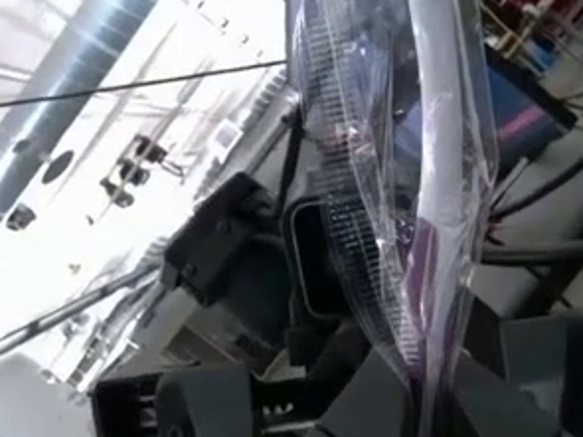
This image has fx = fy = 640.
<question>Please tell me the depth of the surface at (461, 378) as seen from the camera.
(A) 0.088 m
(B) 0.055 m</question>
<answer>(A) 0.088 m</answer>
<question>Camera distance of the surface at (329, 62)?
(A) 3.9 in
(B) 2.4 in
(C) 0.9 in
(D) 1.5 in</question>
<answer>(A) 3.9 in</answer>
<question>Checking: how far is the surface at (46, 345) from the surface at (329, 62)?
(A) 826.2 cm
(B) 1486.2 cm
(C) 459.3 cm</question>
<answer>(C) 459.3 cm</answer>
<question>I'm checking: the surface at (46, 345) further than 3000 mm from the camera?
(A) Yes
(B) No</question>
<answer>(A) Yes</answer>
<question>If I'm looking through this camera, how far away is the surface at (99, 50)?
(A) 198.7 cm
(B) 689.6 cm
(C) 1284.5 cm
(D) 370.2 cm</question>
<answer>(D) 370.2 cm</answer>
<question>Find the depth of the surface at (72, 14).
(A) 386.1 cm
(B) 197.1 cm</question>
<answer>(A) 386.1 cm</answer>
